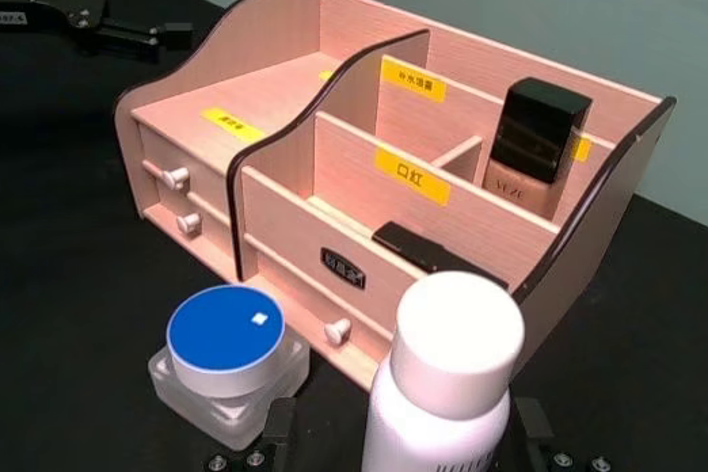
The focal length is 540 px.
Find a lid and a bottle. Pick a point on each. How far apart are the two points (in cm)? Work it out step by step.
Lid: pixel (457, 342), depth ≈ 13.7 cm
Bottle: pixel (440, 400), depth ≈ 14.0 cm
Difference across the image ≈ 1.6 cm
Depth difference = 14.0 - 13.7 = 0.3 cm
Distance = sqrt(difference across the image^2 + depth difference^2) = sqrt(1.6^2 + 0.3^2) = 1.6 cm
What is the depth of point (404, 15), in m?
0.379
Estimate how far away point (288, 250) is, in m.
0.296
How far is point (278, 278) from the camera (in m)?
0.328
